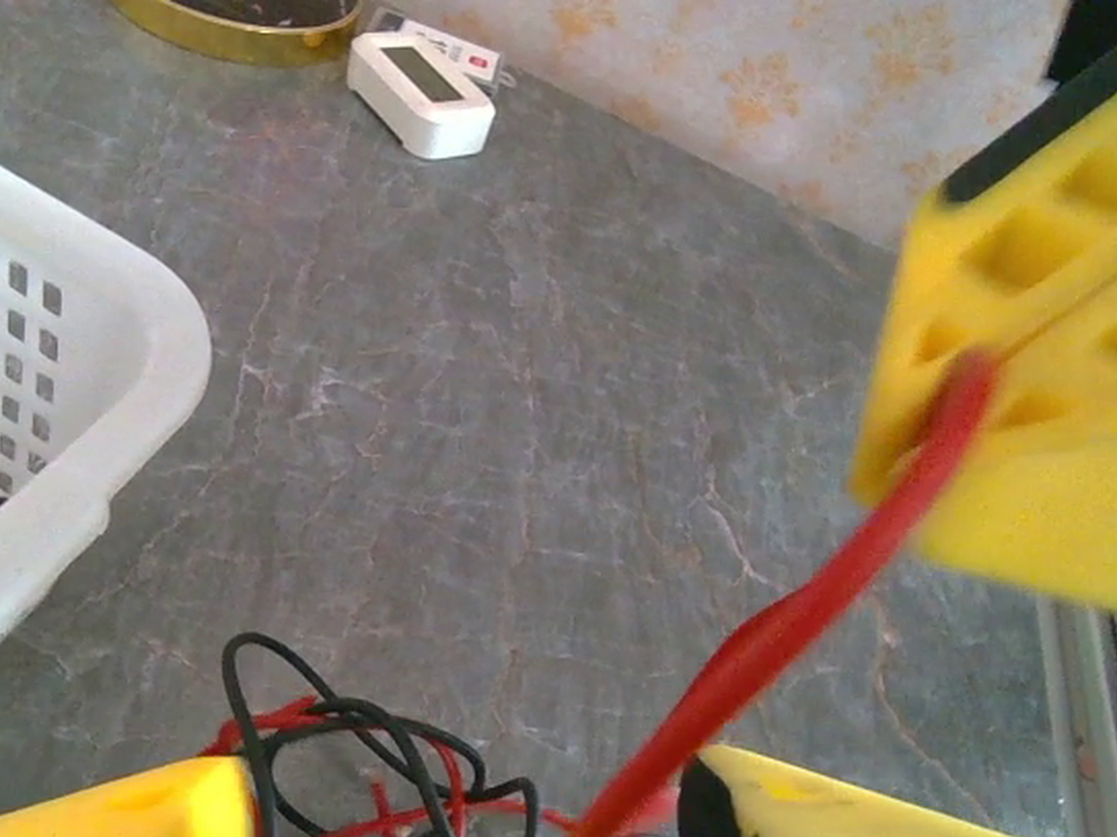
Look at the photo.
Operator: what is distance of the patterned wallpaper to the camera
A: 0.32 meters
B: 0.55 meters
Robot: B
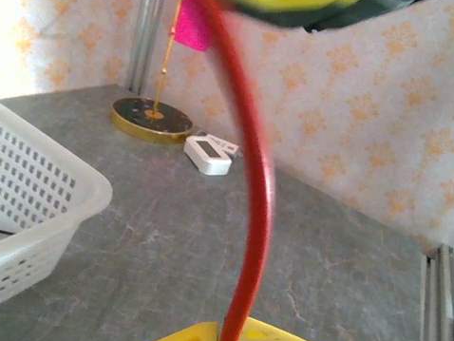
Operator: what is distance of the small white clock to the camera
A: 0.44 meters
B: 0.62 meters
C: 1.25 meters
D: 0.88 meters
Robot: B
